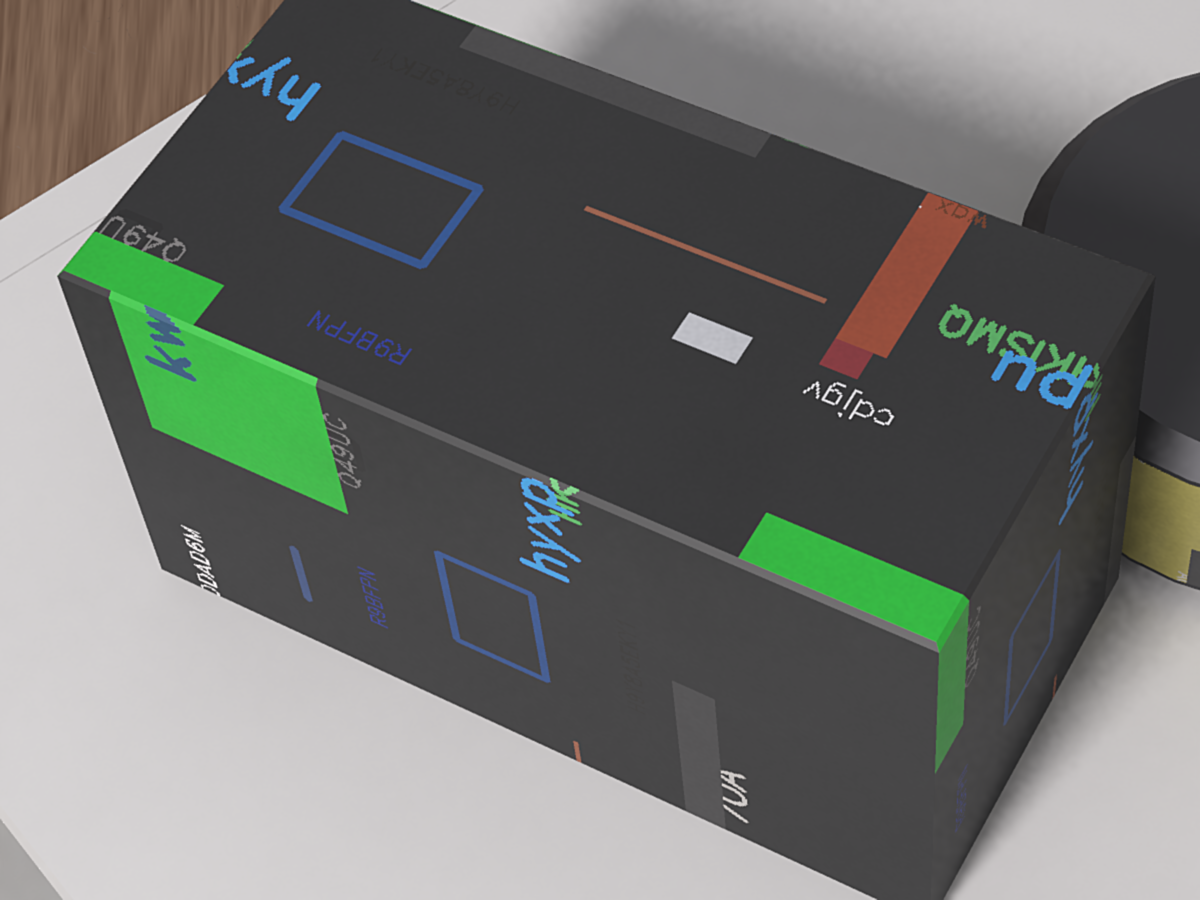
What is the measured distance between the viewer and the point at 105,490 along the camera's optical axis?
1.571ft

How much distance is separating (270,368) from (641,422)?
51 mm

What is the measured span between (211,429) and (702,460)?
7.8 centimetres

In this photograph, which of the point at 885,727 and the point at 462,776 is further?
the point at 462,776

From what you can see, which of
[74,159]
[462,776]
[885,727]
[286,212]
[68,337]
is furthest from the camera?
[74,159]

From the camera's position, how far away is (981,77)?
516 millimetres

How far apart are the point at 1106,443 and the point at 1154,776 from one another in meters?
0.06

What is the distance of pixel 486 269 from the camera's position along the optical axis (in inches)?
15.83

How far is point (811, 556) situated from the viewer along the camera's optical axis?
1.219 feet

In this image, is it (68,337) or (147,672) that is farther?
(68,337)

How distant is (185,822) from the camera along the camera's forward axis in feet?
1.45

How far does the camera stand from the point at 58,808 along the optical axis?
445 millimetres

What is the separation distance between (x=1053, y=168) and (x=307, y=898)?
15.9 cm

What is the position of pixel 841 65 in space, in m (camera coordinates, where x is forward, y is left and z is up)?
(0.520, -0.042, 0.067)

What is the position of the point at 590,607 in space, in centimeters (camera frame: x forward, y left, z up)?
(40.2, 0.1, -2.1)

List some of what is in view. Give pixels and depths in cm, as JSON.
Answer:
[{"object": "box", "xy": [623, 425], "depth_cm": 38.5}]

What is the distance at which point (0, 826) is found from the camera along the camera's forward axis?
2.002 ft

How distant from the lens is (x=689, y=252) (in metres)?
0.40
